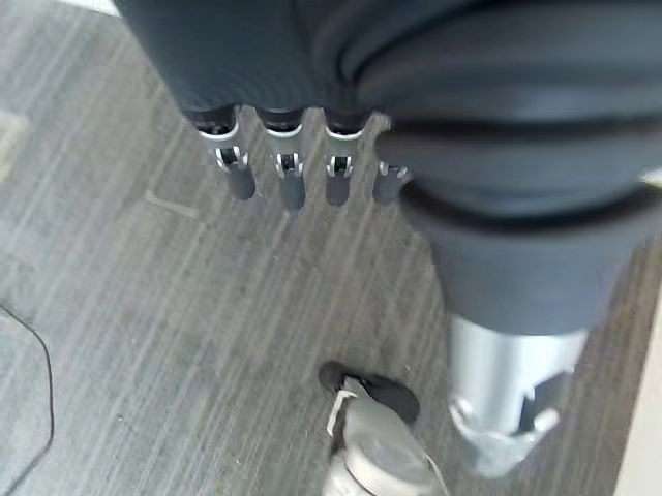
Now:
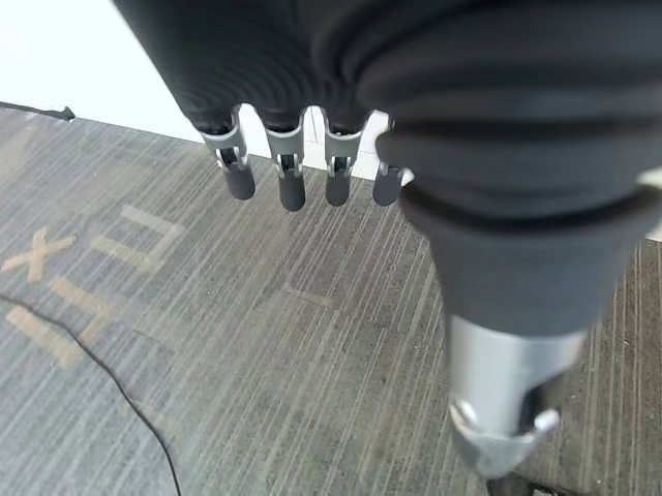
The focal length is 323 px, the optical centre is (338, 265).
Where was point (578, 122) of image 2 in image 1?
on the gripper
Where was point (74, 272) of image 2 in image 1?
out of view
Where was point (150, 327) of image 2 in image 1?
[7, 243]
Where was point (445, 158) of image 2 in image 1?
on the gripper
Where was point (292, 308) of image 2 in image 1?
[154, 220]
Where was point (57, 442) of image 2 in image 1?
out of view
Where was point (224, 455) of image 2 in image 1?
[95, 361]
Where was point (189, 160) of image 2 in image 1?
[30, 28]
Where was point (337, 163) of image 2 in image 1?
on the gripper
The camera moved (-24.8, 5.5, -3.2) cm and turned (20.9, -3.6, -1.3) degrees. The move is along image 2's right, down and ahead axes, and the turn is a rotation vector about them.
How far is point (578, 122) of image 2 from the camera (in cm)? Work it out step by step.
In image 1: it moves with the camera, so can't triangulate
Depth: about 4.4 cm
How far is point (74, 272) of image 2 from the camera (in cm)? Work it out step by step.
In image 1: out of view, so can't triangulate
Depth: about 87.9 cm
